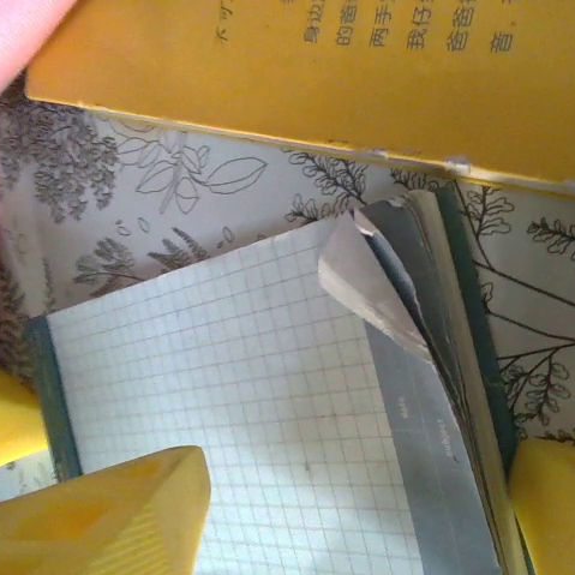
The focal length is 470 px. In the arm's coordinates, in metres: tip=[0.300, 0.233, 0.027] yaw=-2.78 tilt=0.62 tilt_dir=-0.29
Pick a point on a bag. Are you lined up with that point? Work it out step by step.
Bag: at (7, 36)
Going straight down, the gripper lands at: (366, 464)
Gap right in the picture ≈ -0.090 m
Gap up in the picture ≈ 0.098 m
Picture right, in the arm's axes = (cos(yaw), sin(yaw)) = (cos(-2.78), sin(-2.78)) = (-0.935, -0.354)
Picture up, in the arm's axes = (-sin(yaw), cos(yaw)) = (0.354, -0.935)
Move = gap right × picture right + gap up × picture up = -0.090 × (-0.935, -0.354) + 0.098 × (0.354, -0.935) = (0.119, -0.060) m
Goal = tip + move = (0.300, 0.233) + (0.119, -0.060) = (0.419, 0.173) m
Distance to move = √(0.119² + (-0.060)²) = 0.133 m
Lined up (within 0.02 m)? 0.133 ≥ 0.02, so no
